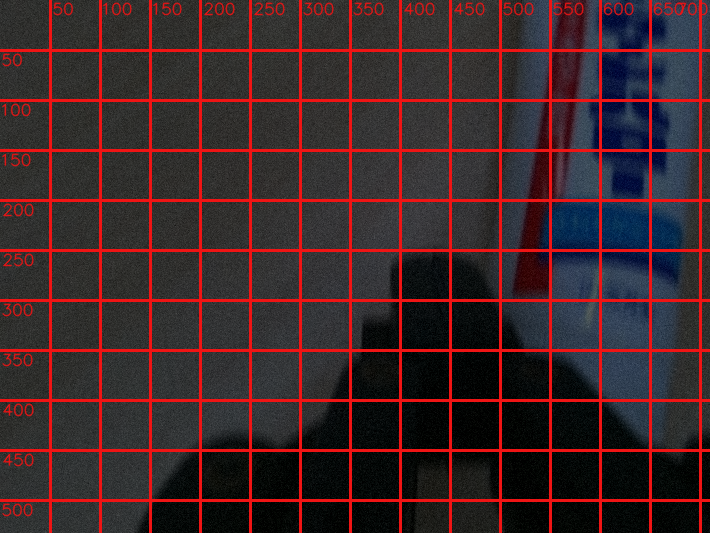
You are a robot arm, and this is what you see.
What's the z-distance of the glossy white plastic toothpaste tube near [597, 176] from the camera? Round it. Measured from the camera, the glossy white plastic toothpaste tube near [597, 176] is 11 cm away.
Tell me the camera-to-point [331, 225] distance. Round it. Point [331, 225] sits 13 cm from the camera.
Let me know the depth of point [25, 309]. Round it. Point [25, 309] appears at a camera distance of 13 cm.
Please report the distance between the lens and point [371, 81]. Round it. Point [371, 81] sits 15 cm from the camera.
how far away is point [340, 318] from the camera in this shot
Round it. In this image, the depth of point [340, 318] is roughly 13 cm.
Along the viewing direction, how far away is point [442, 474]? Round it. The range from the camera to point [442, 474] is 11 cm.
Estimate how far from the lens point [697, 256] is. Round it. Along the camera's viewing axis, point [697, 256] is 13 cm out.
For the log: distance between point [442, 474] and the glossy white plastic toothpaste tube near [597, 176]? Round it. Measured in 3D, the distance from point [442, 474] to the glossy white plastic toothpaste tube near [597, 176] is 8 cm.
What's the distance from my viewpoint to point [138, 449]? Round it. The estimated depth of point [138, 449] from the camera is 12 cm.
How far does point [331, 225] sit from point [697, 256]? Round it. Taking depth into account, point [697, 256] and point [331, 225] are 10 cm apart.
